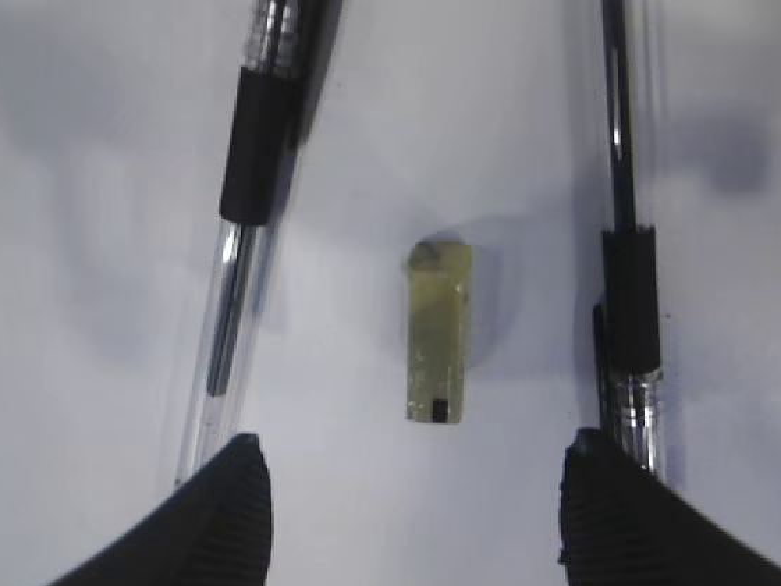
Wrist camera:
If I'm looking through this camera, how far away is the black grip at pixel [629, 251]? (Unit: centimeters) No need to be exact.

It's 14 centimeters away.

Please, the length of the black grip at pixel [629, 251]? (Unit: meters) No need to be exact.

Around 0.03 meters long.

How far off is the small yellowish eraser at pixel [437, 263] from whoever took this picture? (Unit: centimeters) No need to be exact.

About 13 centimeters.

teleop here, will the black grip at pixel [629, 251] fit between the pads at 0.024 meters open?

yep

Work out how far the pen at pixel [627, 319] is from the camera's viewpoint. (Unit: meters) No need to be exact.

Around 0.14 meters.

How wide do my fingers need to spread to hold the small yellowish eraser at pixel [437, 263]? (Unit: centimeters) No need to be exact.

About 1 centimeter across.

